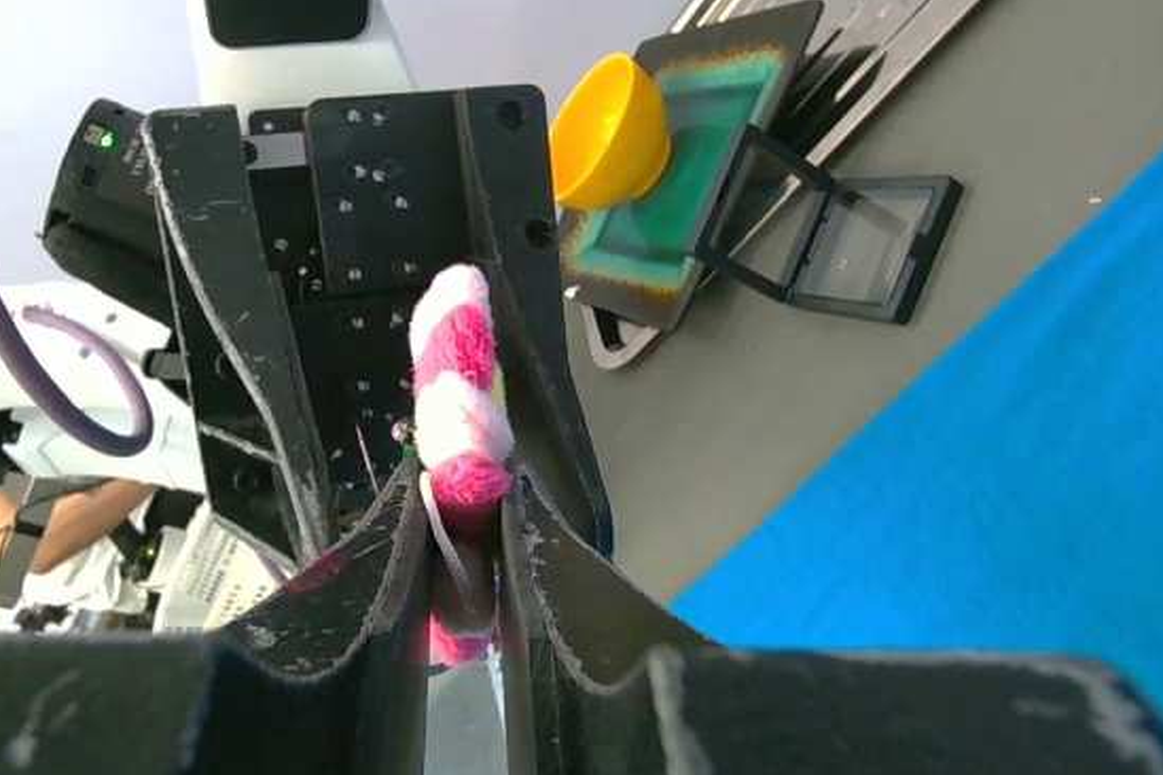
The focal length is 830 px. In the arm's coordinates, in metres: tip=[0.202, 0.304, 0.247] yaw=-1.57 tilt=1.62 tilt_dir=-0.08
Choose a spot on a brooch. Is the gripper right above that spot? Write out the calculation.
Brooch: at (456, 416)
Going straight down, the gripper lands at: (1145, 739)
Gap right in the picture ≈ 0.023 m (as if seen from straight overhead; perspective puts the point's pixel left of the landing spot)
Gap up in the picture ≈ -0.011 m (as if seen from straight overhead; perspective puts the point's pixel above the landing spot)
Picture right, in the arm's axes = (cos(yaw), sin(yaw)) = (cos(-1.57), sin(-1.57)) = (0.001, -1.000)
Picture up, in the arm's axes = (-sin(yaw), cos(yaw)) = (1.000, 0.001)
Move = gap right × picture right + gap up × picture up = 0.023 × (0.001, -1.000) + (-0.011) × (1.000, 0.001) = (-0.011, -0.023) m
Goal = tip + move = (0.202, 0.304) + (-0.011, -0.023) = (0.191, 0.281) m
Length of the move = √((-0.011)² + (-0.023)²) = 0.025 m
Lined up (within 0.02 m)? 0.025 ≥ 0.02, so no
